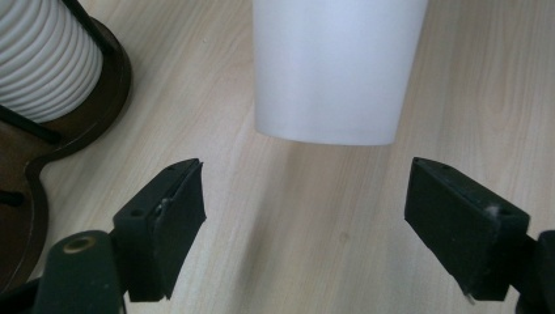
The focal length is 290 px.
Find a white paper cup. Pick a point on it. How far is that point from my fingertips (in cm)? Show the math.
Where the fingertips would meet: at (302, 175), depth ≈ 11.4 cm
White paper cup: at (335, 46), depth ≈ 8.3 cm
Forward = object depth − fingertip depth = 8.3 − 11.4 = -3.1 cm
Right of the fingertips ≈ 0.7 cm
Down from the fingertips ≈ -4.0 cm
Straight-line distance = √(forward² + right² + down²) = √((-3.1)² + 0.7² + (-4.0)²) = 5.1 cm
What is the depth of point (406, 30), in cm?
8.7
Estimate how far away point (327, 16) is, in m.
0.080
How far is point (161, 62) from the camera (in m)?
0.196
